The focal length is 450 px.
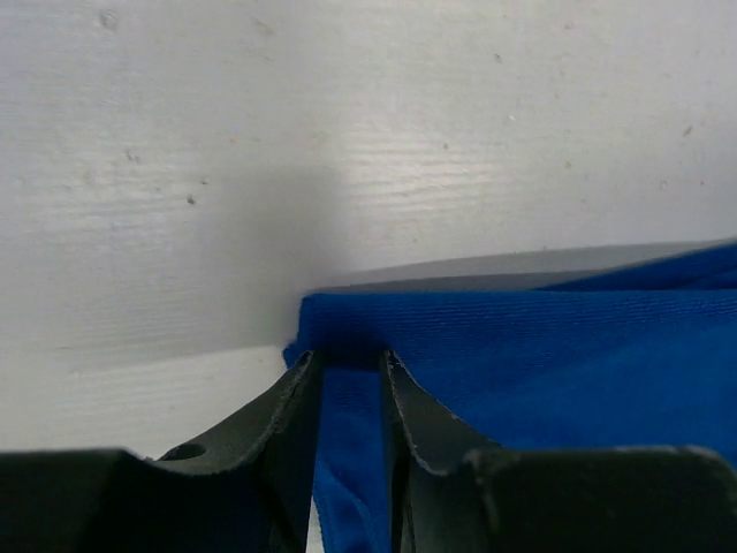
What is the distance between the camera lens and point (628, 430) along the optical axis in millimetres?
213

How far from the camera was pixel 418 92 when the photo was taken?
0.12 meters

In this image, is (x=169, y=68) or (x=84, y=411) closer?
(x=169, y=68)

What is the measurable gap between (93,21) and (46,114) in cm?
2.5

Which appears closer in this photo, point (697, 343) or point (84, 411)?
point (84, 411)

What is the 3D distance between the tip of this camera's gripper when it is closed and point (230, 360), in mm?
43

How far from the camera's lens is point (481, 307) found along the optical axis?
0.16 meters

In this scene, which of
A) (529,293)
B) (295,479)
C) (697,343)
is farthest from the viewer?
(697,343)

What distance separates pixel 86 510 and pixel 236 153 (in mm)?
105

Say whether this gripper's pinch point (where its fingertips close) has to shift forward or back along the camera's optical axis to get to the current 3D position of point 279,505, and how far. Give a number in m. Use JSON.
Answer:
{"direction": "back", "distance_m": 0.069}

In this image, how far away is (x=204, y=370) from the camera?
0.513 feet

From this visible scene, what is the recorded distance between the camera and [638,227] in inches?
6.57

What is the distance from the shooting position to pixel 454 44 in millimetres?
120

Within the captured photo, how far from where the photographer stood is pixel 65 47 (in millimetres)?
102

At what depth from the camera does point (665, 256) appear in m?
0.18

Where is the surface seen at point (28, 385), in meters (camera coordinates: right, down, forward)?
(-0.113, 0.034, 0.144)

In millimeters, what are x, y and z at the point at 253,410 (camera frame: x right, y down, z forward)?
(-25, 27, 93)

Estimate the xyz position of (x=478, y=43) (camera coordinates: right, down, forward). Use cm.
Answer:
(2.8, -6.4, 12.1)

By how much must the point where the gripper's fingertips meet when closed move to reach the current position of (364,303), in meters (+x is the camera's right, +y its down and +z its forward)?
(0.004, -0.017, -0.001)

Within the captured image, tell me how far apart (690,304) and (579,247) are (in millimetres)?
54

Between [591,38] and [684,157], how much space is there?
0.198ft

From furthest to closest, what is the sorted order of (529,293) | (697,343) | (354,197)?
(697,343) > (529,293) > (354,197)

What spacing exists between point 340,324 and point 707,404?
0.19m

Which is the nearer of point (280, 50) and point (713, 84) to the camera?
point (280, 50)

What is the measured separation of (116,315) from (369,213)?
8.4cm

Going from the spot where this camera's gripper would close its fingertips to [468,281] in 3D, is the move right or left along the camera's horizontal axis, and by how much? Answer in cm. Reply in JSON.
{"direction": "right", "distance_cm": 4.1}

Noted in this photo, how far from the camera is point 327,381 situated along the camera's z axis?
15.9cm
